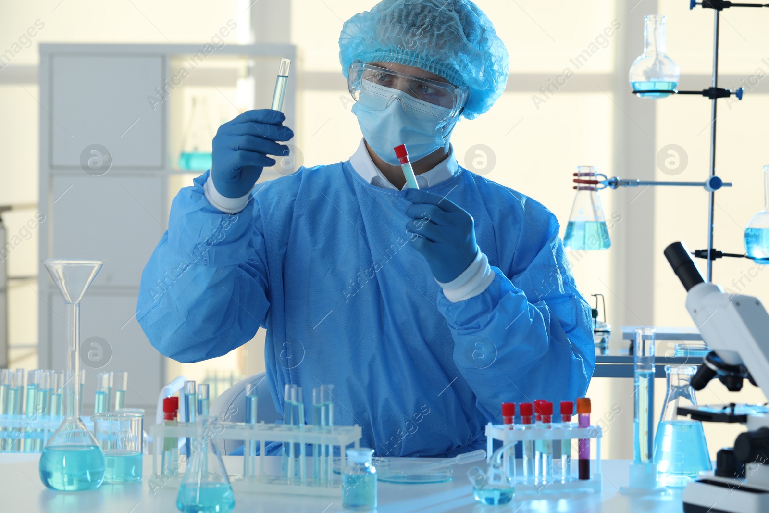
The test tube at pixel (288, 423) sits 1.27 m from the camera.
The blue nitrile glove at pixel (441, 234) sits 1.36 m from the camera.
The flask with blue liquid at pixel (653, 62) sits 2.04 m from the camera.
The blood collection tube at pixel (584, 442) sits 1.28 m from the camera.
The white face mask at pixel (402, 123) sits 1.52 m from the camera.
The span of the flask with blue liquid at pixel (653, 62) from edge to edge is 0.07 m.
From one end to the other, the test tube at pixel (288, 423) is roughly 0.10 m.
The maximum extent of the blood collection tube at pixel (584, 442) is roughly 0.09 m.
